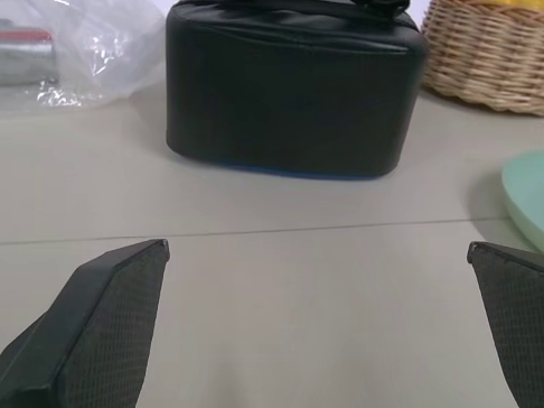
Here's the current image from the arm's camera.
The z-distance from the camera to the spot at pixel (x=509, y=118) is 19.3 inches.
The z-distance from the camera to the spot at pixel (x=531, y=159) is 14.0 inches.
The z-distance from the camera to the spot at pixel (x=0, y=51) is 16.3 inches.
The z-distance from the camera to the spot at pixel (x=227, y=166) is 14.0 inches.
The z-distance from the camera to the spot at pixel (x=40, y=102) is 16.2 inches.
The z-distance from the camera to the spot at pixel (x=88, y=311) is 2.6 inches.
